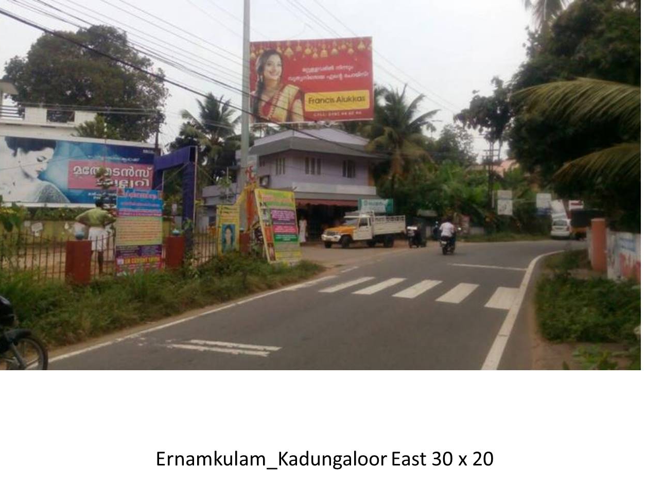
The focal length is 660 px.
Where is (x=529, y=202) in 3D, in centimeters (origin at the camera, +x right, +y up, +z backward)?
(1592, 302, -5066)

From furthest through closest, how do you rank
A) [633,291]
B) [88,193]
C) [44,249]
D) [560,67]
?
[88,193] → [560,67] → [44,249] → [633,291]

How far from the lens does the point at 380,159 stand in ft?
127

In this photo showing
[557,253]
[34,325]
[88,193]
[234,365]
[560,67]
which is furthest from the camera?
[88,193]

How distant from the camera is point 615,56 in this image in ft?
41.9

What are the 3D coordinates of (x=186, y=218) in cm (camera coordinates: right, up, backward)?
(-299, 52, -1447)

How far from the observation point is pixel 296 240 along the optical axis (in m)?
19.1

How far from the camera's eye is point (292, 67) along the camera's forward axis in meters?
31.2

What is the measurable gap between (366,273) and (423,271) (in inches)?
70.6

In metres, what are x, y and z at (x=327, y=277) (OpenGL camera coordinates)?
(0.12, -0.95, -17.44)

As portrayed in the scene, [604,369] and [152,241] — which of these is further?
[152,241]

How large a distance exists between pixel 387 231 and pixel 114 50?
16.0 metres

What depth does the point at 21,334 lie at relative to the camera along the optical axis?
243 inches

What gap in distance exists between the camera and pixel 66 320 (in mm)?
8730

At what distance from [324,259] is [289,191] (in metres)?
5.32

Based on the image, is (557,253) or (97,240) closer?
(97,240)

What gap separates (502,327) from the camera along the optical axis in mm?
10188

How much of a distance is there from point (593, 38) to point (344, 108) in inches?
680

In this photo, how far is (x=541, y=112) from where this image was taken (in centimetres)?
1345

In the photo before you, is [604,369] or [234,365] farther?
[234,365]

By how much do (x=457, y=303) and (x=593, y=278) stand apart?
322 cm

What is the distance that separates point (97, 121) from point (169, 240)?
913 inches

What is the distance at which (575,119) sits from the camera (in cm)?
1076
